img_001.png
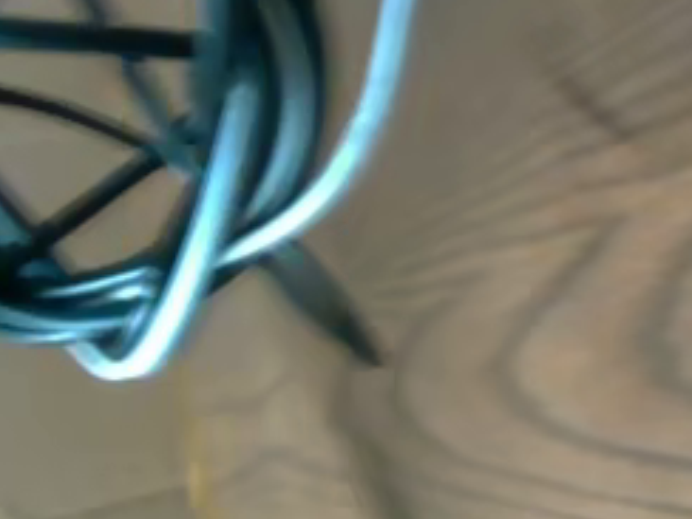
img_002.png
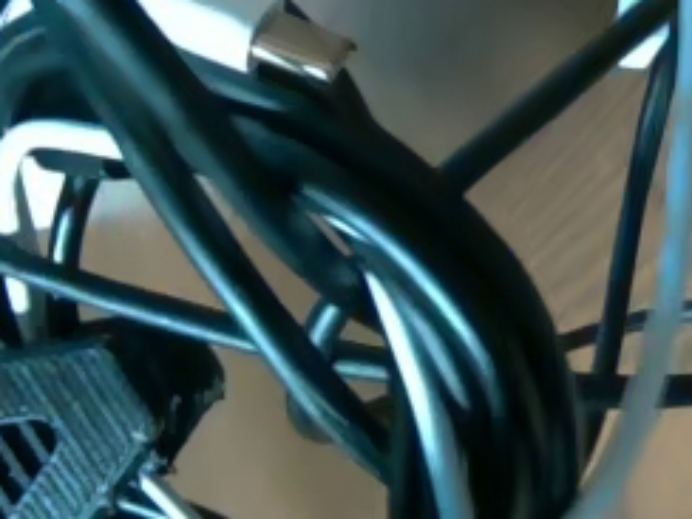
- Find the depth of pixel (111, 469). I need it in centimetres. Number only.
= 13.7
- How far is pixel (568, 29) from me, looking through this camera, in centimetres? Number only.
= 23.7
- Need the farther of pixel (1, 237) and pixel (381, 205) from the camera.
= pixel (1, 237)
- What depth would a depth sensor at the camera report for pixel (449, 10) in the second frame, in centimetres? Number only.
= 28.7
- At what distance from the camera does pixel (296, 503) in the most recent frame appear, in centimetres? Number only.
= 56.8
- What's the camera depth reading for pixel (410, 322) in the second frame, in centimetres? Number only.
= 10.7
